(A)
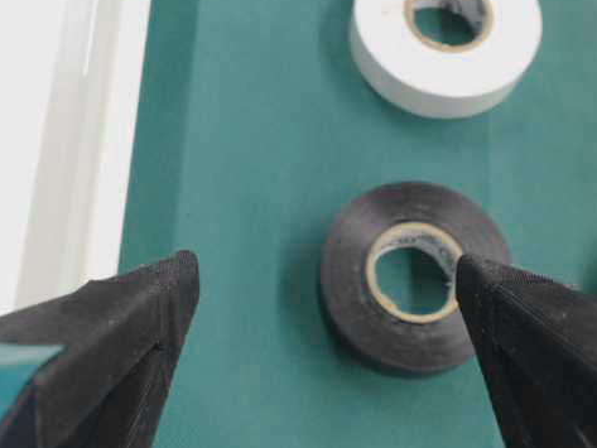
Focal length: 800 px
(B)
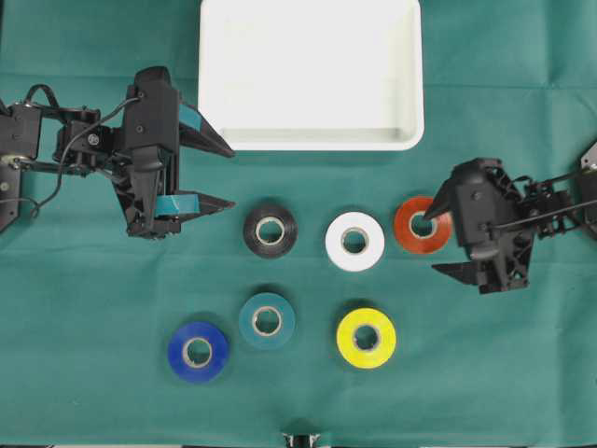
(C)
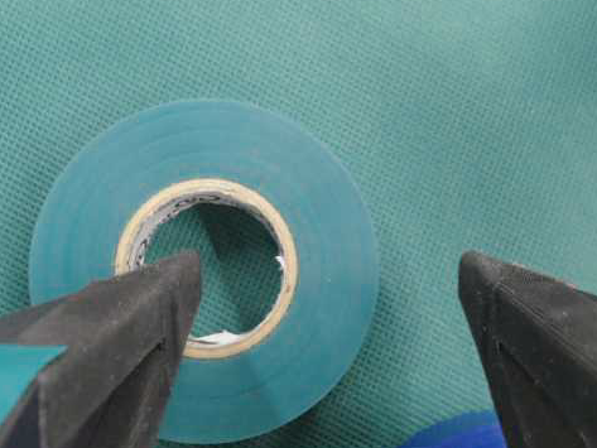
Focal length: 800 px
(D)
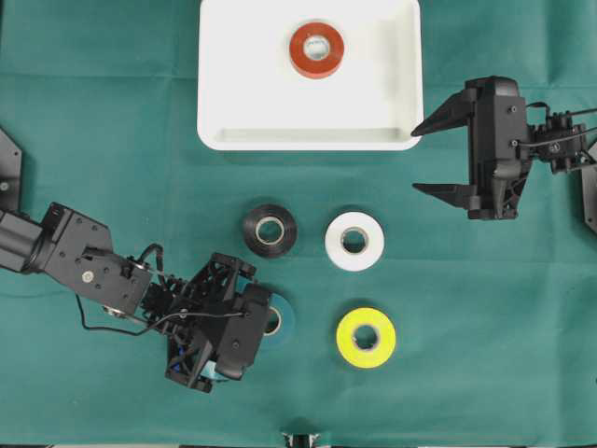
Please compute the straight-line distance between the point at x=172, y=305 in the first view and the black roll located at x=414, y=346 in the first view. roughly 141 mm
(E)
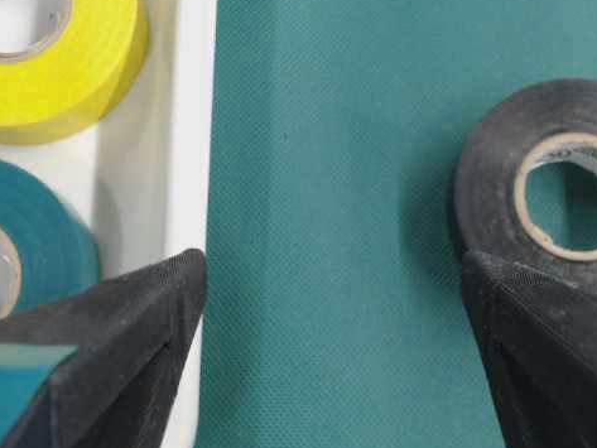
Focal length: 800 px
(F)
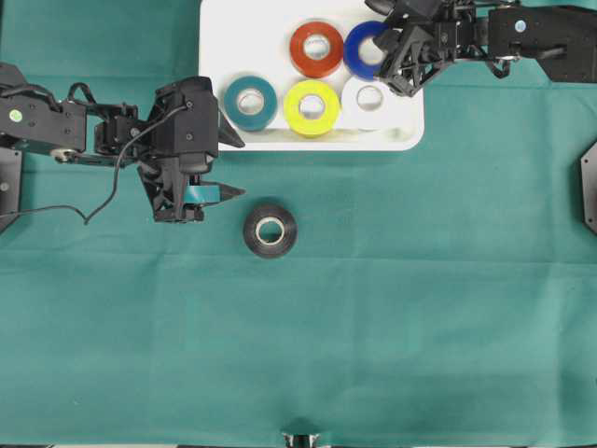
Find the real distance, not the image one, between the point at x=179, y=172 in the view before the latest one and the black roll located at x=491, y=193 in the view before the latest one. roughly 86 mm
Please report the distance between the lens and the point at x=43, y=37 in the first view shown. Maybe 319 mm.
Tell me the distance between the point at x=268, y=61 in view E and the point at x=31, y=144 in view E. Approximately 77 mm.
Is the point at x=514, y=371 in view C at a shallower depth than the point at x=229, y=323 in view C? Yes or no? yes
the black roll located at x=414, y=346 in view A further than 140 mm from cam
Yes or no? yes
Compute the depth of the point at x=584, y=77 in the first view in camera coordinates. Depth: 337 mm.
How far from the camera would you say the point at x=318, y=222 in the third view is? It's 167 mm away.
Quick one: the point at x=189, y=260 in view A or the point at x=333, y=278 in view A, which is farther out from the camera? That's the point at x=333, y=278 in view A.
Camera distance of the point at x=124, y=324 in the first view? Around 123 mm.
